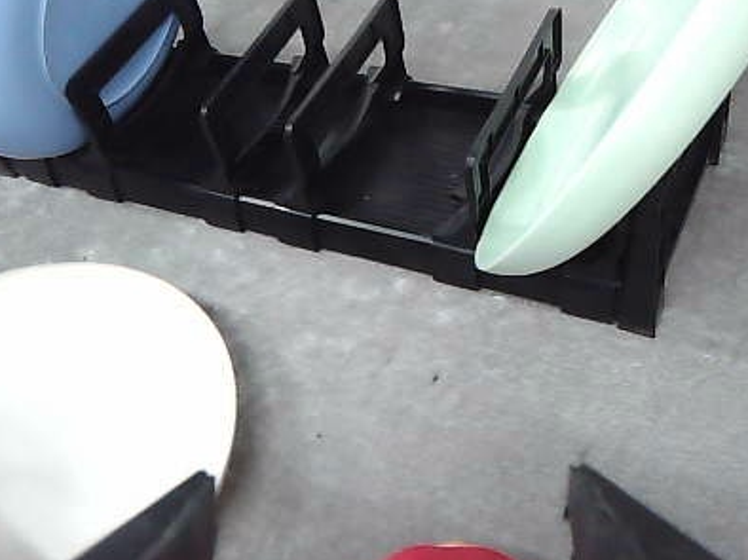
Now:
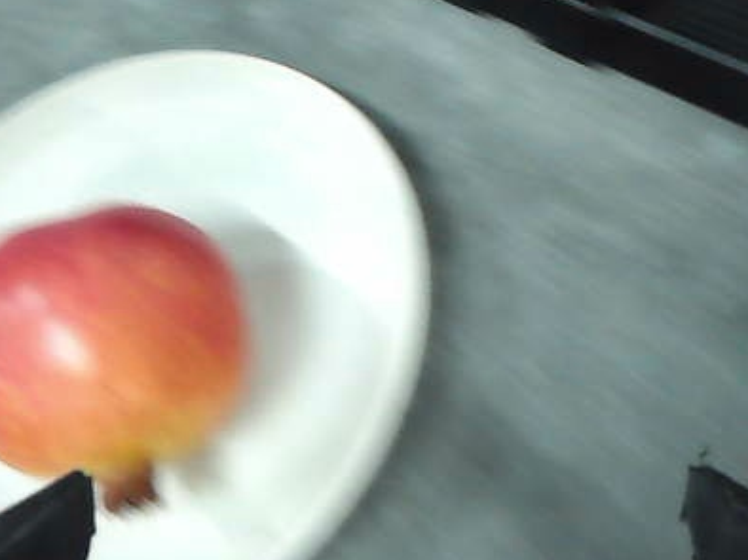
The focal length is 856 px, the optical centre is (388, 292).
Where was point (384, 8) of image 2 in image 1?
[178, 237]
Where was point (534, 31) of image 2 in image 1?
[278, 235]
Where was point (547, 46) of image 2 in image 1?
[288, 243]
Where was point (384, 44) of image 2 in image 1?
[181, 259]
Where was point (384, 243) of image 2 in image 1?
[196, 374]
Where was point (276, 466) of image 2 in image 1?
hidden
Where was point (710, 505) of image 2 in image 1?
on the gripper
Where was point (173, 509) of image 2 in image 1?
out of view
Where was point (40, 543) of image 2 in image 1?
on the gripper
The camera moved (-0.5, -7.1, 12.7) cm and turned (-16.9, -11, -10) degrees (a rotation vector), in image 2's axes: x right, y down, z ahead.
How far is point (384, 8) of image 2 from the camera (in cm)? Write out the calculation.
Same point in image 1: (178, 237)
Lens distortion: small
Corrected for the turn = (178, 237) rotated by (16.9, 11, 10) degrees = (374, -47)
Parallax in y = -47 − 8 = -55 px
Pixels from centre = -47 − 292 = -339 px
Depth = (focal length × move down − pixels from centre × move ahead) / parallax = (856 × (-7.1) − (-339) × 12.7) / (-55) = (-6077.6 − (-4305.3)) / (-55) = -1772.3 / (-55) = 32.2 cm
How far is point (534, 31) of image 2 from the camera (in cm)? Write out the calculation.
Same point in image 1: (278, 235)
Lens distortion: small
Corrected for the turn = (278, 235) rotated by (16.9, 11, 10) degrees = (477, -35)
Parallax in y = -35 − 31 = -66 px
Pixels from centre = -35 − 292 = -327 px
Depth = (focal length × move down − pixels from centre × move ahead) / parallax = (856 × (-7.1) − (-327) × 12.7) / (-66) = (-6077.6 − (-4152.9)) / (-66) = -1924.7 / (-66) = 29.2 cm
